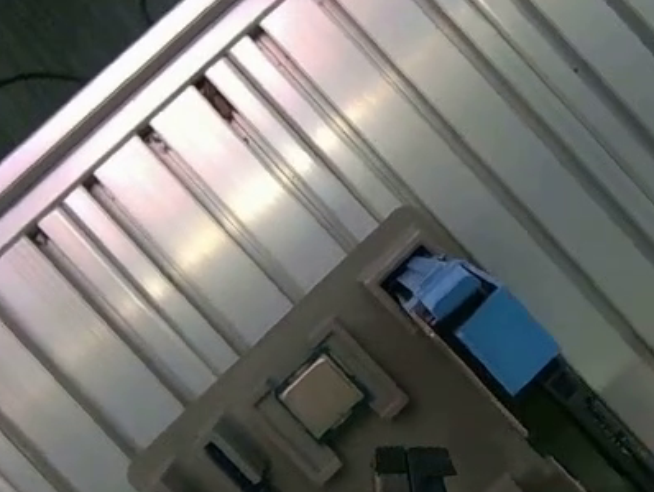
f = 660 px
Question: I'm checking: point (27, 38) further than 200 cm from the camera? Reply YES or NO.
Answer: NO

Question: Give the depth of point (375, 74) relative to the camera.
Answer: Estimated at 35.2 cm.

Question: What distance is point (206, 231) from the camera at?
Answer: The camera is 35.5 cm from point (206, 231).

